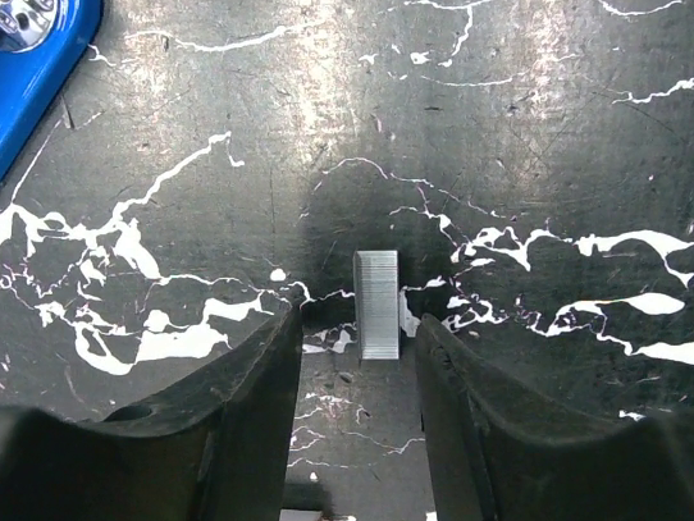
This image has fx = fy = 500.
Input: camera to point column 325, row 449 distance pls
Options: 9 inches | 7 inches
Output: 7 inches
Input: What distance separates point column 333, row 341 from the camera?
Options: 4 inches | 6 inches
Output: 6 inches
Input: Please report the distance between the lens and point column 103, row 240.
Options: 13 inches | 6 inches | 9 inches
Output: 6 inches
